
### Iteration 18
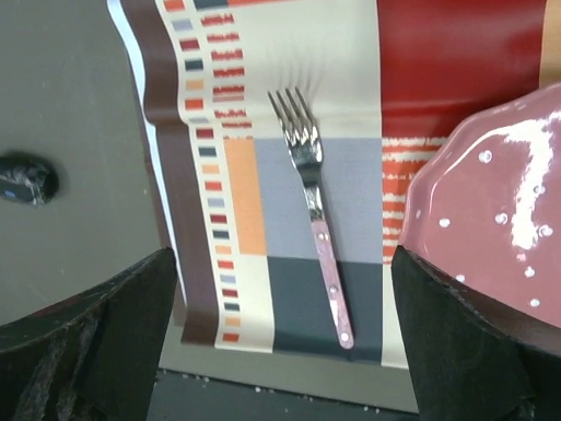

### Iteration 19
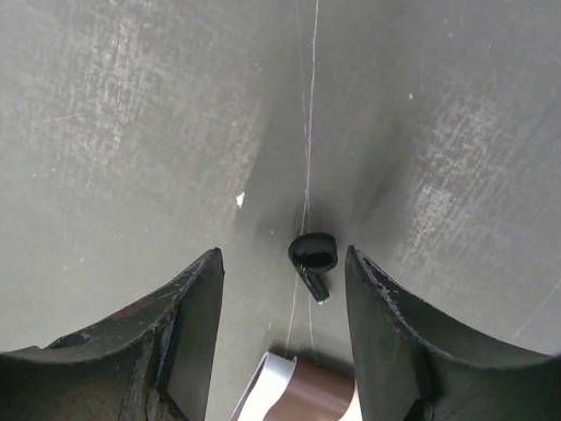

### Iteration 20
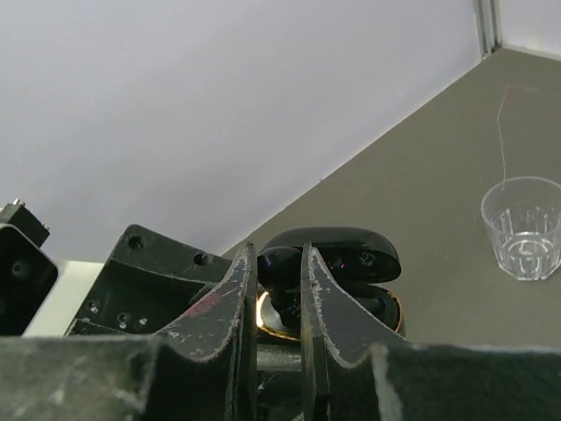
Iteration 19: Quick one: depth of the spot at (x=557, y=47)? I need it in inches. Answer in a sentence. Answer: The camera sees the spot at (x=557, y=47) at a depth of 4.7 inches.
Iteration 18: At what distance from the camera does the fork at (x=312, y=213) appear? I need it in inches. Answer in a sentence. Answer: The estimated depth of the fork at (x=312, y=213) from the camera is 12.5 inches.
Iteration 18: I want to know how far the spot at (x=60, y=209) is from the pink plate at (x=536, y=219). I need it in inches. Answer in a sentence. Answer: The 3D distance between the spot at (x=60, y=209) and the pink plate at (x=536, y=219) comes to 15.3 inches.
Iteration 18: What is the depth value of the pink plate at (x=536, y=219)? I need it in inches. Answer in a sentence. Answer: The camera sees the pink plate at (x=536, y=219) at a depth of 10.6 inches.
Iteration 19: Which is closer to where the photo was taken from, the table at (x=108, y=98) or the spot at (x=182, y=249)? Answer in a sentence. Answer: From the camera's viewpoint, the closer of the table at (x=108, y=98) and the spot at (x=182, y=249) is the table at (x=108, y=98).
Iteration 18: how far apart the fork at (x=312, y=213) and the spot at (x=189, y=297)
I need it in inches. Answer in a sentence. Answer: From the fork at (x=312, y=213) to the spot at (x=189, y=297) it is 5.9 inches.
